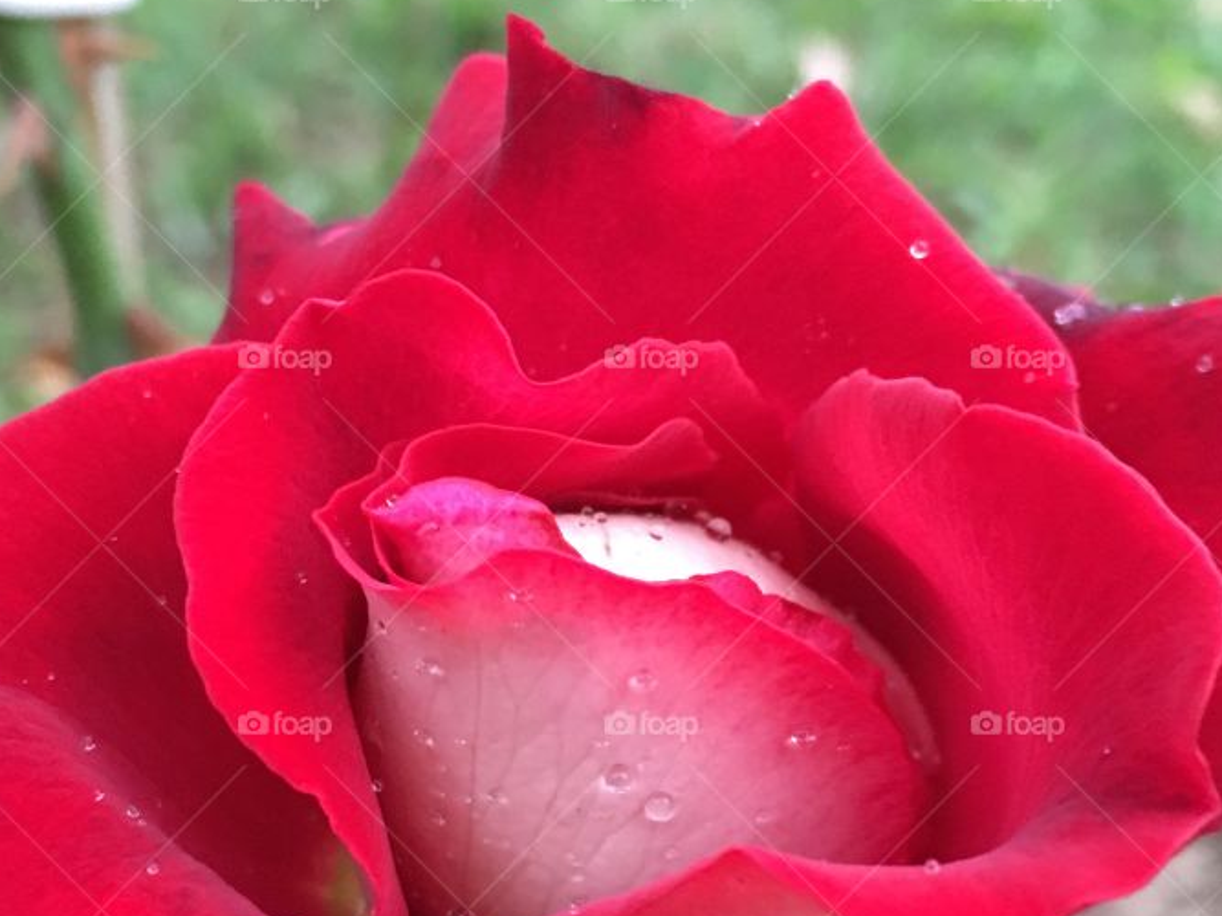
> Camera distance of the red rose at (x=607, y=719)?
176 mm
> Could you tell me how far apart the rose bud center at (x=614, y=709) and the red petal at (x=697, y=240) really are?
37 mm
> What's the distance between the red rose at (x=607, y=719) and point (x=678, y=163)?
42 mm
> From this vantage point, how far off is the red petal at (x=697, y=240)?
193 mm
> How far back from the lens is the rose bud center at (x=614, y=709)?
176 mm
> What's the 3D distance point (x=429, y=350) to point (x=490, y=576)?
19 mm
> In this image, is point (x=678, y=163) over 300 mm away from the camera?
No
